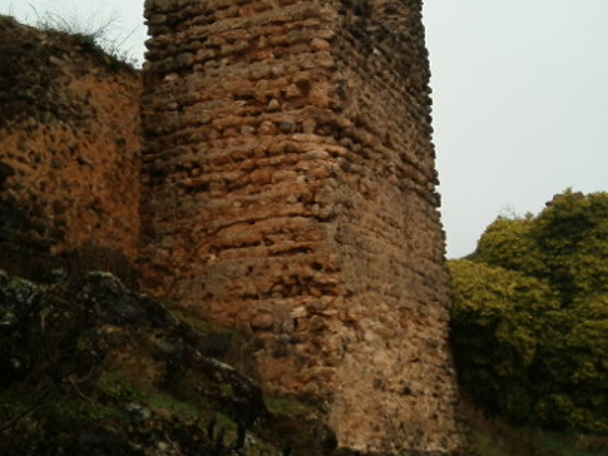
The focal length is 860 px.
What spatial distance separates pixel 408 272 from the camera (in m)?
10.2

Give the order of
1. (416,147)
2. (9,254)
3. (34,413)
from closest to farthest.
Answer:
(34,413)
(9,254)
(416,147)

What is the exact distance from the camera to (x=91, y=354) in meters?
5.56

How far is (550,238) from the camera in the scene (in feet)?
50.5

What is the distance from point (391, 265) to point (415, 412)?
167 cm

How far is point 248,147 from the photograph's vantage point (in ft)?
30.5

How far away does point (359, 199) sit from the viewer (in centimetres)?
937

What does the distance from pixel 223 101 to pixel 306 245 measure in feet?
6.71

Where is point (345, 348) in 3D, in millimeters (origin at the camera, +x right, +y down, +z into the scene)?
(411, 1185, 8433)

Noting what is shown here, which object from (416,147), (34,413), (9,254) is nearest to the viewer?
(34,413)

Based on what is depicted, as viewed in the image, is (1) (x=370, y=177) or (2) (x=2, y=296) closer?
(2) (x=2, y=296)

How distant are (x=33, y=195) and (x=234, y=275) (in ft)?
6.97

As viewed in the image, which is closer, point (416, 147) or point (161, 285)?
point (161, 285)

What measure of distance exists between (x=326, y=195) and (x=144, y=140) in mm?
2486

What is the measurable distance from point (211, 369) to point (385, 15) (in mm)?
6715

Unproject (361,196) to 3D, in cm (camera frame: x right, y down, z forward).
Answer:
(64, -34, 945)

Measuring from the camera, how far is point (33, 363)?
531 cm

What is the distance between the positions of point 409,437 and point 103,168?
14.4ft

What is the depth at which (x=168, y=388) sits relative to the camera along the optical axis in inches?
246

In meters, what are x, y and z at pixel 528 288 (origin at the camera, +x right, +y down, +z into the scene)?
(3.61, 0.98, 13.70)

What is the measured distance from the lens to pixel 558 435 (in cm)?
1285

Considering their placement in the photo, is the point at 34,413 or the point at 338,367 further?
the point at 338,367

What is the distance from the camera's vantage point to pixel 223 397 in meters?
6.50
